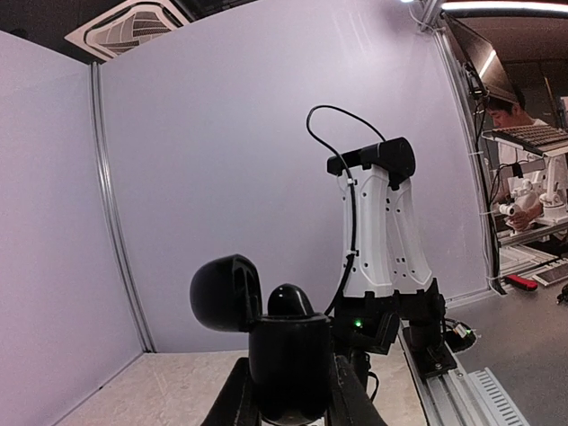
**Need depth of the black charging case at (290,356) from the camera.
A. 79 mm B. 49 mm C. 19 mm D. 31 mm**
A

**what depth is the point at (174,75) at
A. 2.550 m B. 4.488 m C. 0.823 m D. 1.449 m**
C

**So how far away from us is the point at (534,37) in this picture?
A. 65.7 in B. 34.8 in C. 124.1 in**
C

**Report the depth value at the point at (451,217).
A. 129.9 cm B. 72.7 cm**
B

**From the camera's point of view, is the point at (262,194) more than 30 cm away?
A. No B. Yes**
B

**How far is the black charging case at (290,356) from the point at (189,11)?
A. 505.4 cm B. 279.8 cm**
B

